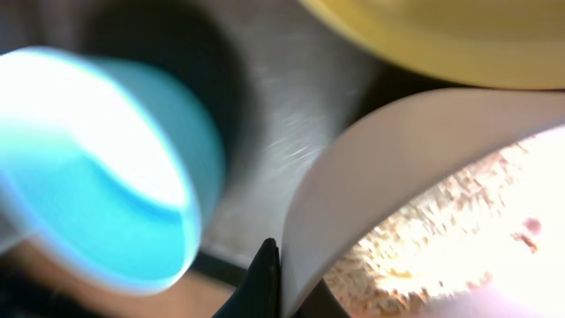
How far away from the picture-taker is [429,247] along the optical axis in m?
0.123

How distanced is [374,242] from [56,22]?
20.2cm

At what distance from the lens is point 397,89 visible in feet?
0.380

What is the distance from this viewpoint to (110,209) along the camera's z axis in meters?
0.177

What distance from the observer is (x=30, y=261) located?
11.71 inches

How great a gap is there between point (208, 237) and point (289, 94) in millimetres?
113

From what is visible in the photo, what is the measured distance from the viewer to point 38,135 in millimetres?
152

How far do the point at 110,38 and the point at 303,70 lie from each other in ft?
0.348

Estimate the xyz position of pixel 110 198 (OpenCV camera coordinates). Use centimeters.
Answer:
(-10.7, 2.6, 18.0)

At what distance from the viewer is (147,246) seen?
165 millimetres

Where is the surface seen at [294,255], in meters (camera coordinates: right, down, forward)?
(0.004, 0.026, 0.076)

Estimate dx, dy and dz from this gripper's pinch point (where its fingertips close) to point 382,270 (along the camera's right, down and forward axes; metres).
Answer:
(0.045, 0.015, 0.030)

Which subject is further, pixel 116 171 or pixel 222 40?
pixel 116 171

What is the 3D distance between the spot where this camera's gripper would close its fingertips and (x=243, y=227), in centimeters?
8.5

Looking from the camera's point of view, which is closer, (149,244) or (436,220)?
(436,220)

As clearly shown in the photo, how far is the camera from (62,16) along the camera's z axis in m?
0.154

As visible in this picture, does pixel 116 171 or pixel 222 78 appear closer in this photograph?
pixel 222 78

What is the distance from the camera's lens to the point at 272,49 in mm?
125

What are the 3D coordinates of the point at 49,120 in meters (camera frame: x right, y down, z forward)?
(-0.124, -0.020, 0.152)

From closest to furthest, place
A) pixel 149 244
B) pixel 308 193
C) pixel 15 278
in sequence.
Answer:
1. pixel 308 193
2. pixel 149 244
3. pixel 15 278

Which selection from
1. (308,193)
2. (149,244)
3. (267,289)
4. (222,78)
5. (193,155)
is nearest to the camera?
(267,289)

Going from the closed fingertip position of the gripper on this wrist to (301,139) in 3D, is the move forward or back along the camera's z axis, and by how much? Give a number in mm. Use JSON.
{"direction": "forward", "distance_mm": 44}

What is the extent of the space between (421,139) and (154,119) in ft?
0.287

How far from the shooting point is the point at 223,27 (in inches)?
5.05

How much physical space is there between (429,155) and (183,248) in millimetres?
130

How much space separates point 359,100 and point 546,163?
0.070 metres

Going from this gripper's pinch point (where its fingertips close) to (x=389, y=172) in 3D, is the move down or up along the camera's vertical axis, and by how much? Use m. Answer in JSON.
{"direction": "up", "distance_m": 0.031}
